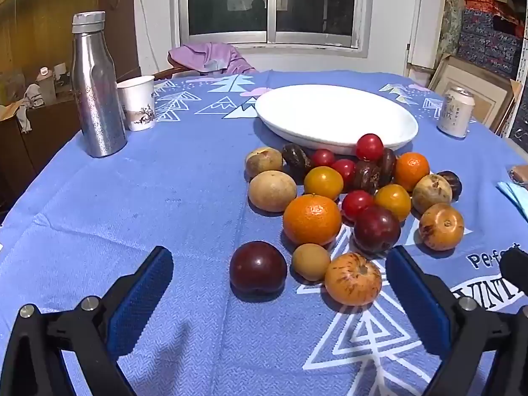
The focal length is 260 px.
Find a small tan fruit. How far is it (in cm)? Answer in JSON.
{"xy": [267, 158], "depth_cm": 27.1}
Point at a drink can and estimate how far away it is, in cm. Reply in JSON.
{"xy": [459, 103], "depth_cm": 37.8}
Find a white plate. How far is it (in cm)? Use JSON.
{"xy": [311, 116], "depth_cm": 42.9}
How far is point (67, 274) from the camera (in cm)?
16.3
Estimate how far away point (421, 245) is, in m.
0.213
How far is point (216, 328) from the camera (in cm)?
15.0
